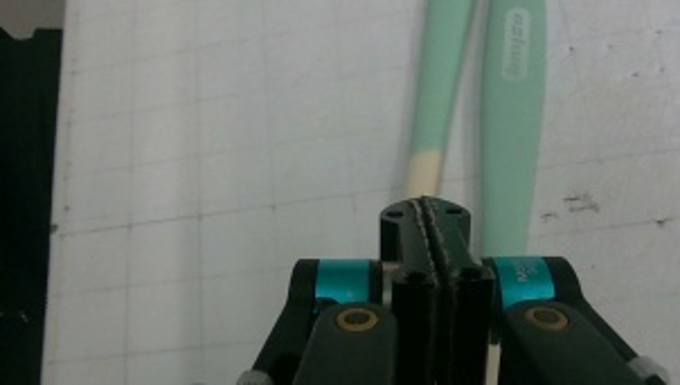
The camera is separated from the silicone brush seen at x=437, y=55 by 0.149 metres.
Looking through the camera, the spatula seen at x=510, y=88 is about 0.141 metres away.
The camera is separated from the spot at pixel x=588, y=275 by 0.126 metres.
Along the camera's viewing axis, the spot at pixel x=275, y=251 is 0.145 metres out.
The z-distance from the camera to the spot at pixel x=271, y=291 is 0.142 metres.
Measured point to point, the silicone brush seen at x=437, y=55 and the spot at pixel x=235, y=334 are 0.102 metres apart.
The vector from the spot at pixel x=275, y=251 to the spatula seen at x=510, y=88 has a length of 0.083 metres.
